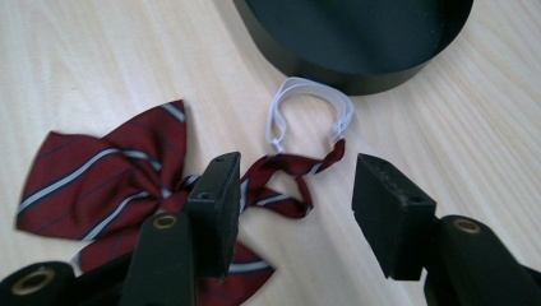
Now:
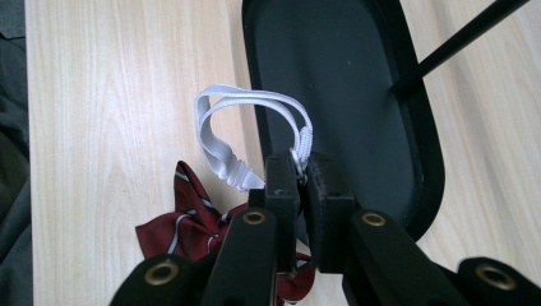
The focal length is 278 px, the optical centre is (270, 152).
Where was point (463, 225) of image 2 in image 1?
[506, 27]
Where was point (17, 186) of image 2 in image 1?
out of view
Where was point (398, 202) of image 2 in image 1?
[419, 19]
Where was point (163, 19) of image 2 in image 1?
out of view
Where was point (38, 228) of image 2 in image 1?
out of view
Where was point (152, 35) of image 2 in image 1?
out of view
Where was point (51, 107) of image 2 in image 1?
out of view
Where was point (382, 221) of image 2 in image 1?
on the gripper
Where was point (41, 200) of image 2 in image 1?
out of view
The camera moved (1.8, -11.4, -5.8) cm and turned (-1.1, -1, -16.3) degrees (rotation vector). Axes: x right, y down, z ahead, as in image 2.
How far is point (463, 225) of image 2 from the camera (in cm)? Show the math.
In image 1: (506, 27)
Lens distortion: small
Without the rotation = (506, 27) rotated by (1.1, 1, 16.3) degrees = (543, 92)
Disparity in y = 92 - 225 = -133 px
Pixels from centre = 92 - 152 = -60 px
Depth = (focal length × move down - pixels from centre × move ahead) / disparity = (278 × (-11.4) - (-60) × (-5.8)) / (-133) = (-3169.2 - 348) / (-133) = -3517.2 / (-133) = 26.4 cm
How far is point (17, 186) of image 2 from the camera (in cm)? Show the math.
In image 1: out of view, so can't triangulate
Depth by eye ≈ 31.3 cm
